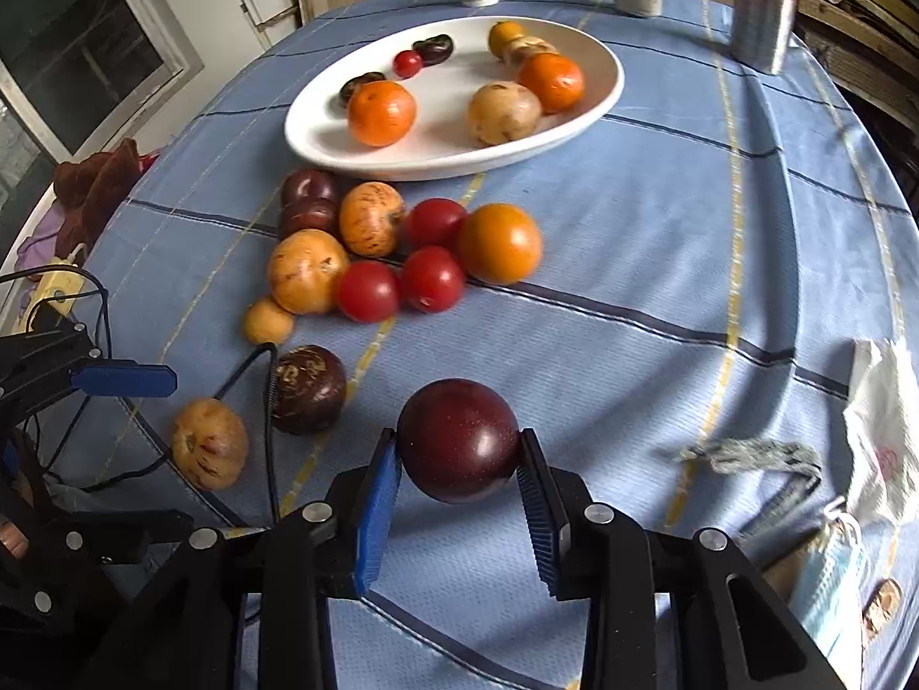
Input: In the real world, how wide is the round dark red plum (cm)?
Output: 3.6 centimetres
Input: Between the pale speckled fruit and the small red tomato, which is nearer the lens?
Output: the pale speckled fruit
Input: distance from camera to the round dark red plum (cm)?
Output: 10.4 centimetres
